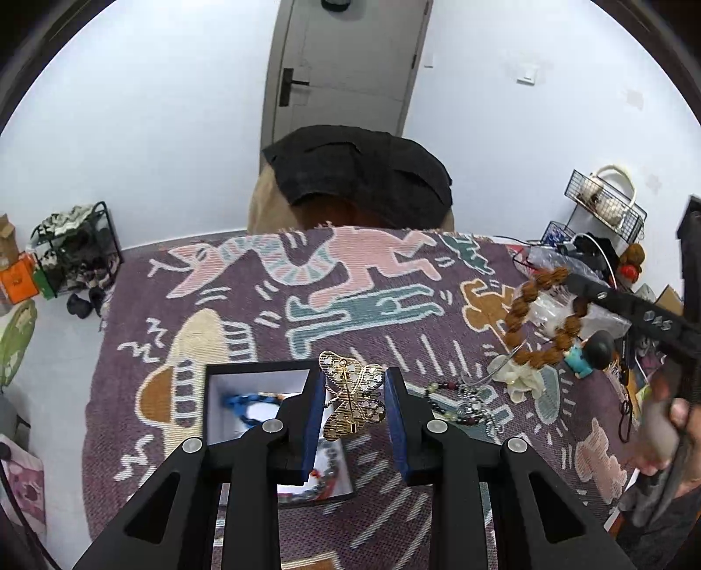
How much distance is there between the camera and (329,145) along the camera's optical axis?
21.24 inches

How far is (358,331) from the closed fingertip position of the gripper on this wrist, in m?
0.197

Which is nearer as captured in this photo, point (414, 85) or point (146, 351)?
point (146, 351)

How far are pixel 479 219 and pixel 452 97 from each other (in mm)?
689

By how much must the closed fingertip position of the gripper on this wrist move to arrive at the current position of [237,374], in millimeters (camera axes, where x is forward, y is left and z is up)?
(78, 98, -24)

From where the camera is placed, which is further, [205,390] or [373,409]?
[205,390]

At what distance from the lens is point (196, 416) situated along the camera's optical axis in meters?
0.212

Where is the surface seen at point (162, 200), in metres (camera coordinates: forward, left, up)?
(1.238, 1.148, 0.628)

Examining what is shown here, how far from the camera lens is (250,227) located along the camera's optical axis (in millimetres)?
584

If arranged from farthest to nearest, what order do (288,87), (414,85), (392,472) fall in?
(414,85) → (288,87) → (392,472)

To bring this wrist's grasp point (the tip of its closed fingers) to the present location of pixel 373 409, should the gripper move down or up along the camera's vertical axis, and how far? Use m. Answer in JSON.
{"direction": "down", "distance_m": 0.025}

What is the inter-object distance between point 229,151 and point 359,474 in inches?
63.30

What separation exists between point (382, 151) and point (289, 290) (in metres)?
0.458

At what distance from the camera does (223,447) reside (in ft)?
0.225

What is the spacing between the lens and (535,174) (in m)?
0.775

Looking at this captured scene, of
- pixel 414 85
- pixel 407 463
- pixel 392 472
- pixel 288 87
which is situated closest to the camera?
pixel 407 463

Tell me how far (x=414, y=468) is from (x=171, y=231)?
6.117ft

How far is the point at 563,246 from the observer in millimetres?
453

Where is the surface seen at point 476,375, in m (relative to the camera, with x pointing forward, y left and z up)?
(0.306, -0.154, -0.088)

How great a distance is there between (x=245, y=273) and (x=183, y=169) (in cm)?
136.4

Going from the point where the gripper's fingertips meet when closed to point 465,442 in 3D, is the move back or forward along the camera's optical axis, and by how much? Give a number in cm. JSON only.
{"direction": "back", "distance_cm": 6.2}

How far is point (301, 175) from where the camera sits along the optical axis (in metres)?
0.511

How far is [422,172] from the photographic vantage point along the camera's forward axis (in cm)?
59.8

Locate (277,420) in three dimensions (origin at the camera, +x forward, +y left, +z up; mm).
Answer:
(81, 25, -38)

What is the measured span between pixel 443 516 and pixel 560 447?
1.106 feet

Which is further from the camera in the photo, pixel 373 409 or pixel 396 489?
pixel 396 489

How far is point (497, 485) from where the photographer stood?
2.28 inches
